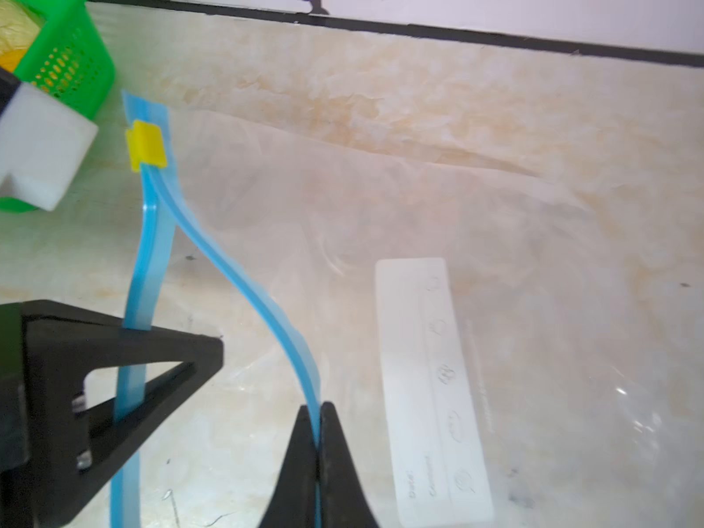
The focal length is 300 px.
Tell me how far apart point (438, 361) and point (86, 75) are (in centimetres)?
42.9

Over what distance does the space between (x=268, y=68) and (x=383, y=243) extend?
0.236 meters

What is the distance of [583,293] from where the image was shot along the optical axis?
0.284 m

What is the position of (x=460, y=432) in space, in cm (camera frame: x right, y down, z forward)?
(8.2, 12.3, 25.0)

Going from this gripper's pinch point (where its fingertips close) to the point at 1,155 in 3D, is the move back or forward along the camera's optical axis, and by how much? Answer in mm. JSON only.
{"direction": "back", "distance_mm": 26}

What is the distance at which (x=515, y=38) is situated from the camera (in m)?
0.372

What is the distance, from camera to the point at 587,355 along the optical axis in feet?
0.892

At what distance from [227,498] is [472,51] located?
0.475 m

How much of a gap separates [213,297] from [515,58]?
15.84 inches

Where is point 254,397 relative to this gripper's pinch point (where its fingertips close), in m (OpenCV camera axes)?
(-0.070, 0.058, 0.148)

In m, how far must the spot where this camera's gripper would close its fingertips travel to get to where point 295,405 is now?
0.166

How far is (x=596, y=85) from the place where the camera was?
1.122ft

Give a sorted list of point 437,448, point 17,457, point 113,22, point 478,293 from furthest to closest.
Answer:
point 113,22 → point 478,293 → point 437,448 → point 17,457

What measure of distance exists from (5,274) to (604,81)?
2.100ft

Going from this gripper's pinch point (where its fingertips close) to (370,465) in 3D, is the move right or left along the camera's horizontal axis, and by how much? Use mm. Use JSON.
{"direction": "right", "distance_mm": 25}

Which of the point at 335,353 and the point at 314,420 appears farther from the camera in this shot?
the point at 335,353

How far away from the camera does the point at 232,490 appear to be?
0.744 ft

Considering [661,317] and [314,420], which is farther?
[661,317]

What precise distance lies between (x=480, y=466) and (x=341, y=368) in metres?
0.123

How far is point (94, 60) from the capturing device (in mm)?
269

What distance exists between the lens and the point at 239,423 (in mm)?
238

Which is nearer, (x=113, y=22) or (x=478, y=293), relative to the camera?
(x=478, y=293)

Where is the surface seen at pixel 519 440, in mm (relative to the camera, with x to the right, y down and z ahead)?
(126, 127, 252)

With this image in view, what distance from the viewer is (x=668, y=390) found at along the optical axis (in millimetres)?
270

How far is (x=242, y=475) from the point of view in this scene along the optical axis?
0.753 ft

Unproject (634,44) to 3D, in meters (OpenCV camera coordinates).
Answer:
(0.330, -0.243, 0.383)

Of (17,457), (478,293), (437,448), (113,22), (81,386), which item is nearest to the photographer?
(17,457)
